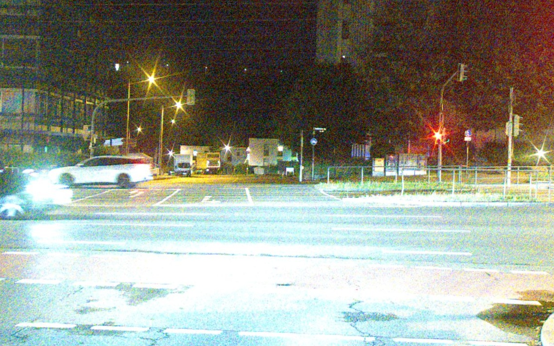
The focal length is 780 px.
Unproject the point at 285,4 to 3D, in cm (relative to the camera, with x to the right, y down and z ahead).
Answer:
(31, -567, 2741)

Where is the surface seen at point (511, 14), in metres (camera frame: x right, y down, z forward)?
(16.08, -10.34, 52.83)

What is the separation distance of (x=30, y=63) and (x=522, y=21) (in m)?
35.8

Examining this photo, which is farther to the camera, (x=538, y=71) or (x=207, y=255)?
(x=538, y=71)

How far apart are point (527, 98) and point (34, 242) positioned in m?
45.5

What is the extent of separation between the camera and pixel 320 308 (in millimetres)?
8186

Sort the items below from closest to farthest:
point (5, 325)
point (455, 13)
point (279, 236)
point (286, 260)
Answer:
point (5, 325) → point (286, 260) → point (279, 236) → point (455, 13)

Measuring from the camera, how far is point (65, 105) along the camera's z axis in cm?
6372

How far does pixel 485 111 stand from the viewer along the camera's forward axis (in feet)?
182

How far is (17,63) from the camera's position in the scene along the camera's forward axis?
5845 centimetres

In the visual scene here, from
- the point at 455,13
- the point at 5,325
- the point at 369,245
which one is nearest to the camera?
the point at 5,325

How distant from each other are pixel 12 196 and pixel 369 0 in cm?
5021

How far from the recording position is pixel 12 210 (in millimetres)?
18587

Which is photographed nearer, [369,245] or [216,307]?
[216,307]

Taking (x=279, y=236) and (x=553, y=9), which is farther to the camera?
(x=553, y=9)

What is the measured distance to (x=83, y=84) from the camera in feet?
238

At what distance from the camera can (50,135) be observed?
198ft

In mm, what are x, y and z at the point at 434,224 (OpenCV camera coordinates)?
(3666, 1134, 18053)

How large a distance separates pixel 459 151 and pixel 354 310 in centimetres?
5165

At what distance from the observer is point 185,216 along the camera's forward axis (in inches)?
778

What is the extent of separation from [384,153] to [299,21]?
104 feet

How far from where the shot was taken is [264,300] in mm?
8598

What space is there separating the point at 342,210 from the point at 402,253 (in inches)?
342
